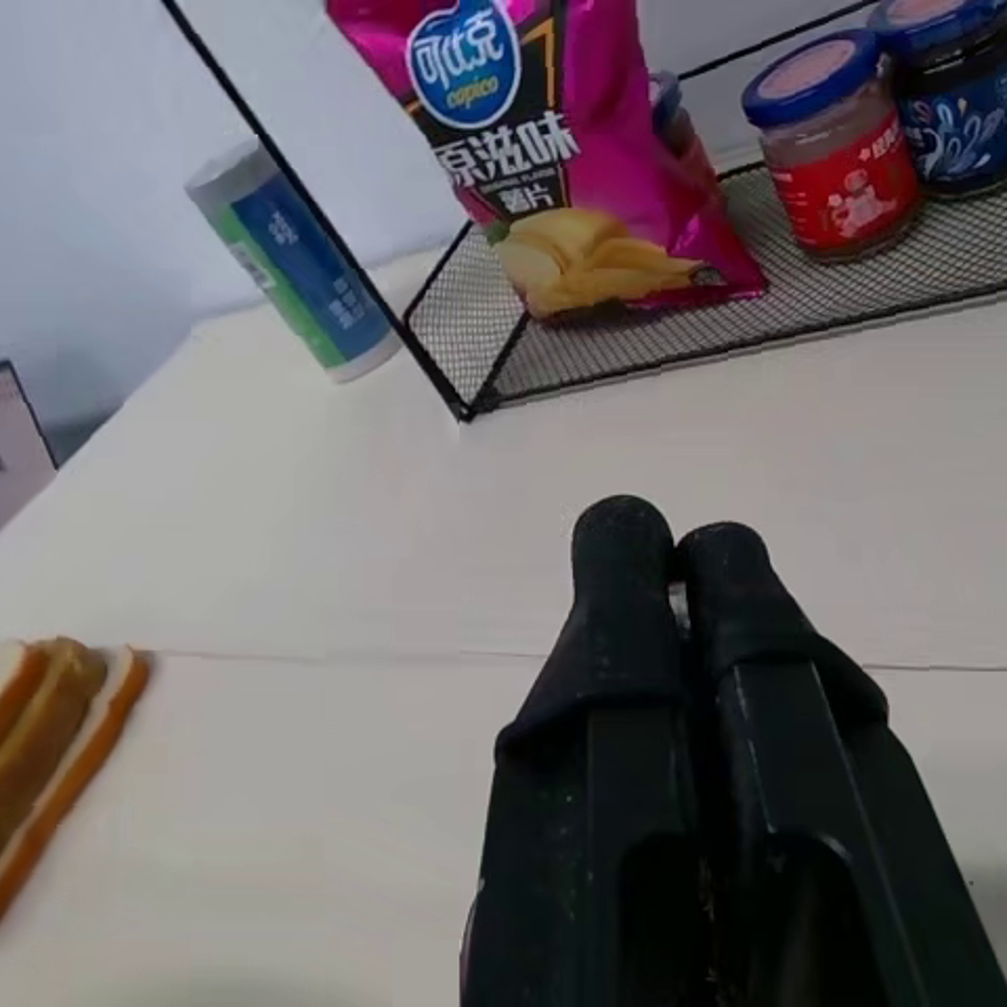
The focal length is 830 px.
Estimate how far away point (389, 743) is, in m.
0.308
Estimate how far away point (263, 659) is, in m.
0.387
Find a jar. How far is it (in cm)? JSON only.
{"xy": [819, 105], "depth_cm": 33.3}
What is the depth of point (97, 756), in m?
0.383
